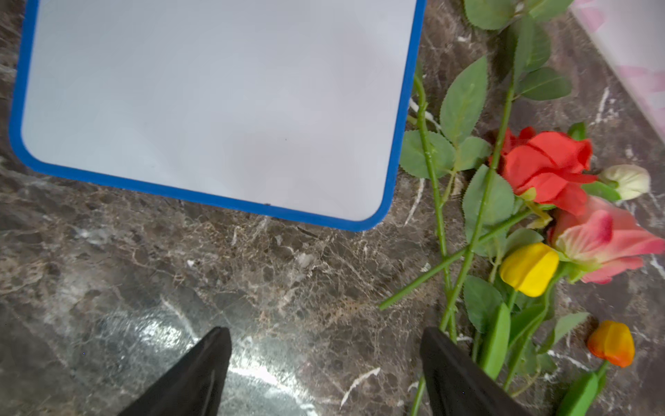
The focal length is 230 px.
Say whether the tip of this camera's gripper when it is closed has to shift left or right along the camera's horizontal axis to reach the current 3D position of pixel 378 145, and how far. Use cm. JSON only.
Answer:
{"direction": "right", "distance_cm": 3.1}

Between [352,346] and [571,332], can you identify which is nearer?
[352,346]

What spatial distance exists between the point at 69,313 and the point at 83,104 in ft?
0.38

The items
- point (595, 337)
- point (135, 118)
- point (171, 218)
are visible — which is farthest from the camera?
point (595, 337)

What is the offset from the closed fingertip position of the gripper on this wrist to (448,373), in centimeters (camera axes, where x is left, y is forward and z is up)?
(-4.2, -1.6, -0.3)

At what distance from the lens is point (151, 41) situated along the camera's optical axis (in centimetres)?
12.6

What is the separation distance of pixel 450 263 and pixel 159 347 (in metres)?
0.22

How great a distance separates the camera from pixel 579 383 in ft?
0.83

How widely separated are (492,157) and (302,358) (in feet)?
0.72

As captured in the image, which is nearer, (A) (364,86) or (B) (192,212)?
(A) (364,86)

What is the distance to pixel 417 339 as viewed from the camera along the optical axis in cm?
21.0

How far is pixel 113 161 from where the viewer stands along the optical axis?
12.4 centimetres

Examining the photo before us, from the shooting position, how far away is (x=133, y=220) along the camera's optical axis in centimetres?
14.6

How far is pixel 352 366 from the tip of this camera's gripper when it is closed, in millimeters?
125

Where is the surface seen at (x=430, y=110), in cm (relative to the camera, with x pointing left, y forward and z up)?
(-9.0, 19.9, 7.8)

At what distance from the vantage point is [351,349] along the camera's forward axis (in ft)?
0.63

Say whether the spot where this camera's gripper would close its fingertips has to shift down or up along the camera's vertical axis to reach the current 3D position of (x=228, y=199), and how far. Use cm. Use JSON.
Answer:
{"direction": "up", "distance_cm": 5.4}

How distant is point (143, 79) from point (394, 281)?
21.4 centimetres

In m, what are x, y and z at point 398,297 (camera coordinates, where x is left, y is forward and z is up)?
(-0.061, 0.193, -0.070)

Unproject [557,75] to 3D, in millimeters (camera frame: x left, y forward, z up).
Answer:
(-203, 203, 108)

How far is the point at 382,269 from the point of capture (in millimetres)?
196

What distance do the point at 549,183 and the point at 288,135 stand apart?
0.20 m

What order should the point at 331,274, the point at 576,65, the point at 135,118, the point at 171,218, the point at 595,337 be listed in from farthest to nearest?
the point at 595,337 > the point at 576,65 > the point at 331,274 > the point at 171,218 > the point at 135,118

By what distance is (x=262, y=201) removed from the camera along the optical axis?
0.13m

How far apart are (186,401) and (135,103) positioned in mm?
136

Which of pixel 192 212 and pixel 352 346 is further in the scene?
pixel 352 346

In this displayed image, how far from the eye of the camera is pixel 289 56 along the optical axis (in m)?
0.13
